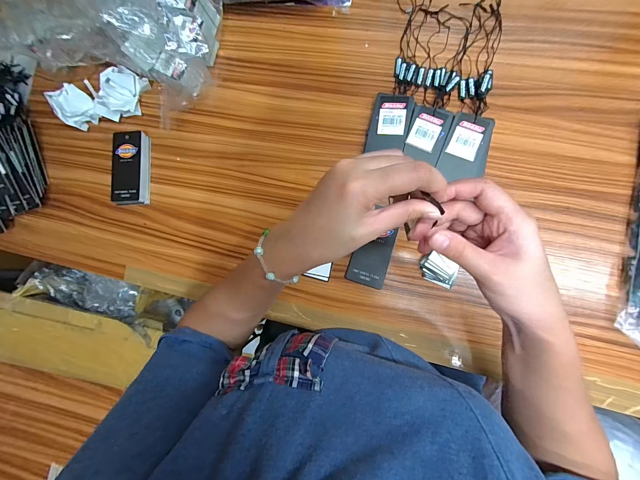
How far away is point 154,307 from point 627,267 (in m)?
0.667

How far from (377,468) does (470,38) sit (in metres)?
0.500

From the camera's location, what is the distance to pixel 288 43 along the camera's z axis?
43.4 cm

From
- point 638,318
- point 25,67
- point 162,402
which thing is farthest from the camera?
point 25,67

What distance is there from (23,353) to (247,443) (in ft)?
1.673

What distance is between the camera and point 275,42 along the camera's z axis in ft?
1.432

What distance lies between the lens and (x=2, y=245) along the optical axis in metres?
0.474

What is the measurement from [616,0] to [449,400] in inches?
21.22

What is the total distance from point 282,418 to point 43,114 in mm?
623

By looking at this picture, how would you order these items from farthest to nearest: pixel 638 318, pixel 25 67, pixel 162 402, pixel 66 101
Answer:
1. pixel 25 67
2. pixel 66 101
3. pixel 638 318
4. pixel 162 402

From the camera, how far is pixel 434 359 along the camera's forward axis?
36.6cm

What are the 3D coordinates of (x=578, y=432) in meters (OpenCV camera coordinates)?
(0.224, 0.166, 0.243)

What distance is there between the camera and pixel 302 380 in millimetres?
223

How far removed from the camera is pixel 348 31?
0.414 metres

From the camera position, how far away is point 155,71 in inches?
15.98

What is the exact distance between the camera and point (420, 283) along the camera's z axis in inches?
14.69

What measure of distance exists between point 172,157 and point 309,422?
16.52 inches

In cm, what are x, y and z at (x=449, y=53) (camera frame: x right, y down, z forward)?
(17.9, -25.7, 38.6)

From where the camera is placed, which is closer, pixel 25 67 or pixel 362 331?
pixel 362 331

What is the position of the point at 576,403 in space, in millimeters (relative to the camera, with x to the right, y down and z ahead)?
(214, 137, 235)

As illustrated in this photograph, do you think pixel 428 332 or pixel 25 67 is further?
pixel 25 67

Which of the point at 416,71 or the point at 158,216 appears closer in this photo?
the point at 416,71

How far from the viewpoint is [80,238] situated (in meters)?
0.449
